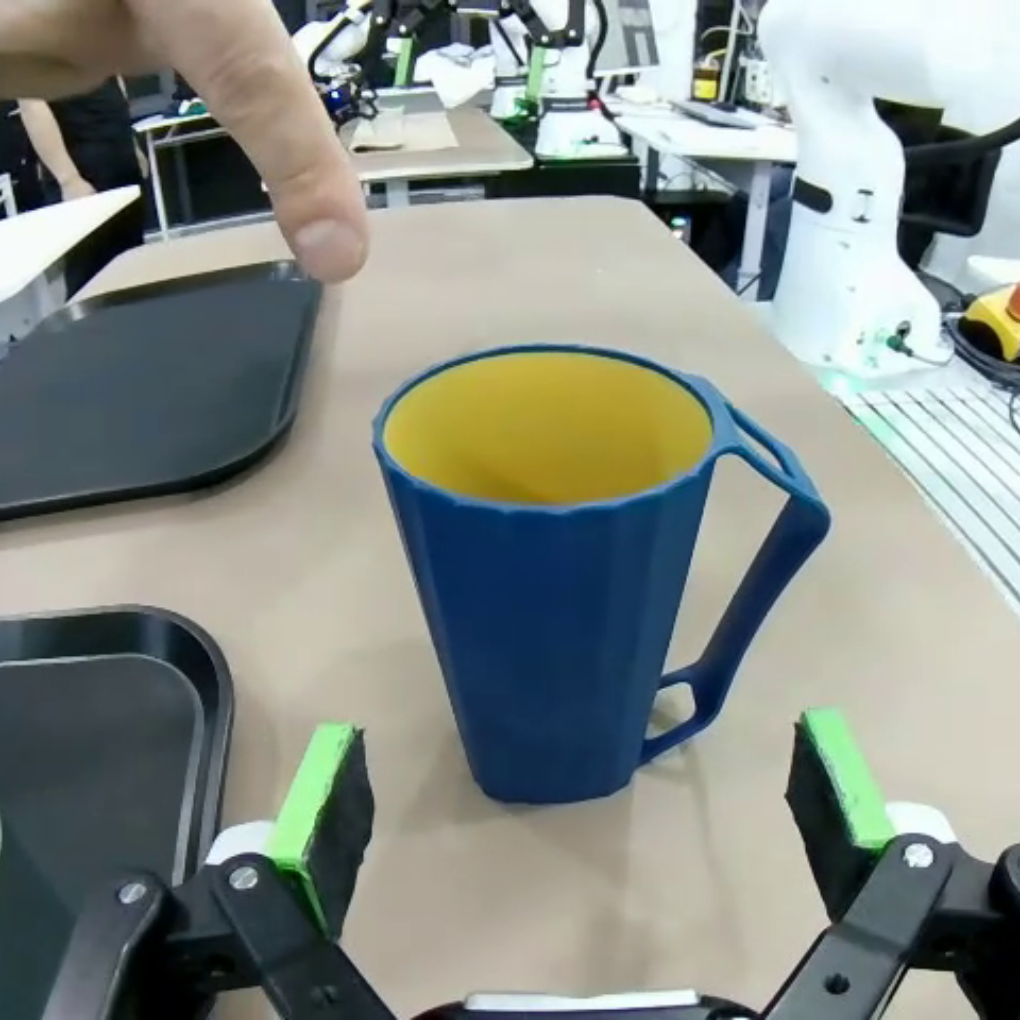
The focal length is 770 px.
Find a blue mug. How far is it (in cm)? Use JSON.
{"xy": [549, 468], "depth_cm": 21.9}
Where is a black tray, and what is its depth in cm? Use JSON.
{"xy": [147, 392], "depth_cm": 42.8}
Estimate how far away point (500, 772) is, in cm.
21.1
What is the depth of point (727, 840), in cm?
21.1
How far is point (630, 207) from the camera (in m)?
0.794
